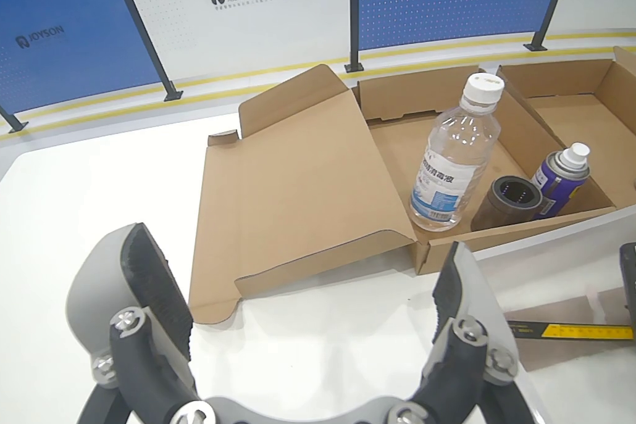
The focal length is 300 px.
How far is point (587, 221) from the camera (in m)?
0.269
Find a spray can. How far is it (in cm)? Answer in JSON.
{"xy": [564, 170], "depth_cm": 28.7}
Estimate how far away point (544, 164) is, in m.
0.302
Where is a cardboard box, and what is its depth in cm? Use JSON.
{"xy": [314, 186], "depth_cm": 38.9}
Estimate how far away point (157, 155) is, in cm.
54.3
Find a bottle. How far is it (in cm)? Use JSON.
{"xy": [462, 139], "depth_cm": 27.4}
